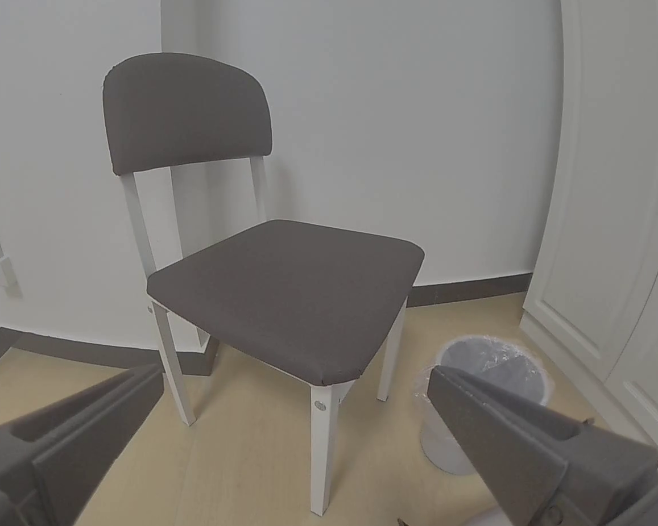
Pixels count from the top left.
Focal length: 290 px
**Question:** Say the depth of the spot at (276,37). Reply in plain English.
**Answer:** The spot at (276,37) lies at roughly 0.670 m from the camera.

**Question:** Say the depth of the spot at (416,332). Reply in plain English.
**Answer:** The spot at (416,332) lies at roughly 1.012 m from the camera.

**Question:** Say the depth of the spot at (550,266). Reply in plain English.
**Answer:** The spot at (550,266) lies at roughly 0.829 m from the camera.

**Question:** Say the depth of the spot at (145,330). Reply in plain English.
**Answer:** The spot at (145,330) lies at roughly 0.716 m from the camera.

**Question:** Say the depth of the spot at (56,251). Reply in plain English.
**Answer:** The spot at (56,251) lies at roughly 0.578 m from the camera.

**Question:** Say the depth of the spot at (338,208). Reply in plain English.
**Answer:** The spot at (338,208) lies at roughly 0.925 m from the camera.

